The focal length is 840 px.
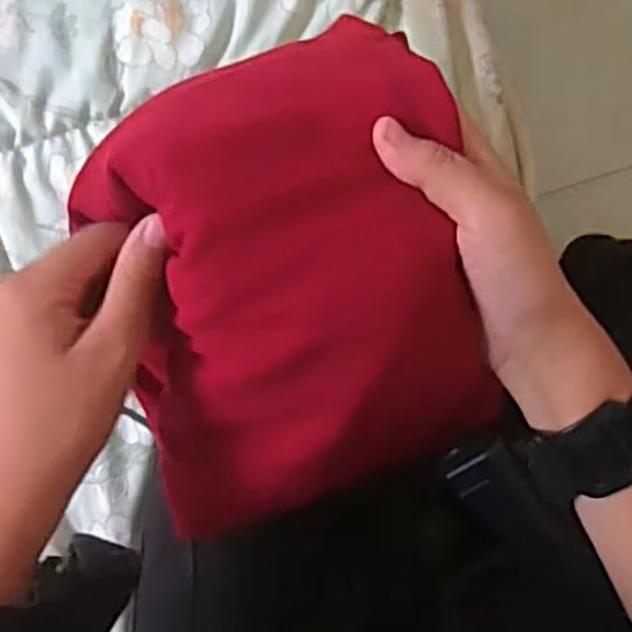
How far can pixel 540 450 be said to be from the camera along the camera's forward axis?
373 millimetres

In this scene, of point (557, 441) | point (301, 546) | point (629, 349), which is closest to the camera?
point (557, 441)

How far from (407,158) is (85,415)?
0.515 ft

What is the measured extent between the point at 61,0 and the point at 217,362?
0.335 m

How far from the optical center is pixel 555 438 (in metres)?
0.366

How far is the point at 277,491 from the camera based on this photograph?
0.375m

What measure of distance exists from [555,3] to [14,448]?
121.6cm

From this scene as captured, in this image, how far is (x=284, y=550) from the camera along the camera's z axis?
462mm

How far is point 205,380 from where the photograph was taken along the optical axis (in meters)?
0.343

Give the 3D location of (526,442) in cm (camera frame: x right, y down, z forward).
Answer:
(9.5, 5.8, 37.4)

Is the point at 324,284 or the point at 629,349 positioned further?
the point at 629,349

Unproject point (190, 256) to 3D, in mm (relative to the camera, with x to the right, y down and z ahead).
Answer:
(-46, -22, 314)

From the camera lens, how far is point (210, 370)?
340 mm

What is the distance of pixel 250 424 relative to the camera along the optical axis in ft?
1.149

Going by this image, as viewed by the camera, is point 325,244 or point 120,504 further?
point 120,504

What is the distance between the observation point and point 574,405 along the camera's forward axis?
0.351m

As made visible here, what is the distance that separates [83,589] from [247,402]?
11.2cm

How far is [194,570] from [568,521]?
19.2 centimetres

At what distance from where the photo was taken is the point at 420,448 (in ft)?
1.377

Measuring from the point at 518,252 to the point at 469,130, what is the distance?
0.059 meters

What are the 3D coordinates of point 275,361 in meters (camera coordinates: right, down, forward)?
(-0.016, 0.018, 0.329)

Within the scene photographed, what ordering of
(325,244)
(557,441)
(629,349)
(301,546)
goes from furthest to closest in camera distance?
1. (629,349)
2. (301,546)
3. (557,441)
4. (325,244)

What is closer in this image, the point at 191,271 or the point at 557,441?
the point at 191,271
